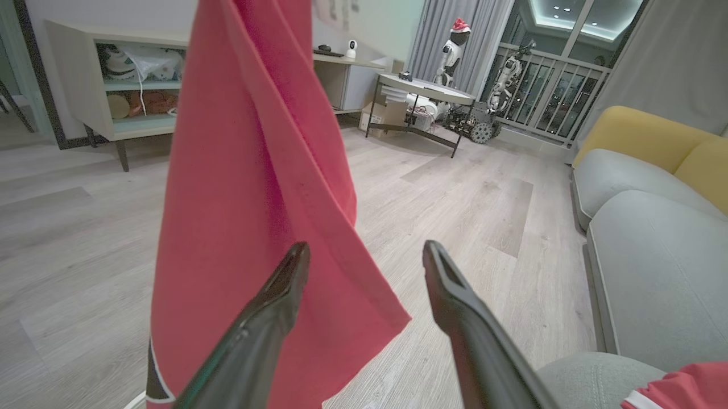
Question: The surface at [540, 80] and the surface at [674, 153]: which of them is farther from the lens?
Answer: The surface at [540, 80].

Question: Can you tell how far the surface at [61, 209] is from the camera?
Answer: Approx. 0.94 metres.

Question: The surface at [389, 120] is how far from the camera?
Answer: Approx. 2.42 metres.

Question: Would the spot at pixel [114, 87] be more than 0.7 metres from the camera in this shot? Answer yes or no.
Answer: Yes.

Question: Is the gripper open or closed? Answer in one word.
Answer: Open

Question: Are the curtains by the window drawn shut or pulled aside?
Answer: Pulled aside

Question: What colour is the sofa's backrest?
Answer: Yellow

